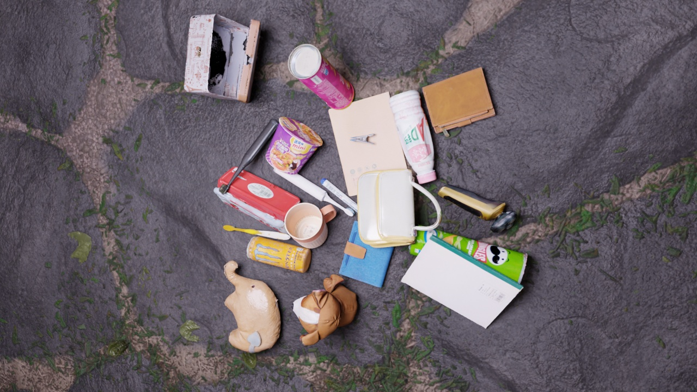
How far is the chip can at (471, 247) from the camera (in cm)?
105.5
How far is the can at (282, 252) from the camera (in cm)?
118.2
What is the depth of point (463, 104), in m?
1.041
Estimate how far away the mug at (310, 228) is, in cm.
112.3
